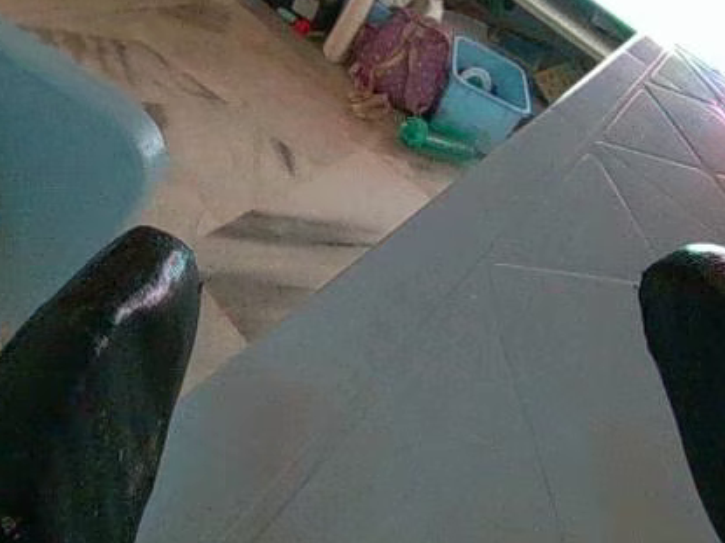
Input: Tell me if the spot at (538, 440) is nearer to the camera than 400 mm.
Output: Yes
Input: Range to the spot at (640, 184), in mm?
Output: 382 mm
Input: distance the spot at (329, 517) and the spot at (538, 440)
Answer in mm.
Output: 76 mm
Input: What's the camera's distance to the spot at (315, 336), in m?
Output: 0.192 m
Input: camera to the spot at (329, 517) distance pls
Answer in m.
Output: 0.158 m
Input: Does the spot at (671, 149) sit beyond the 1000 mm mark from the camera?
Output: No
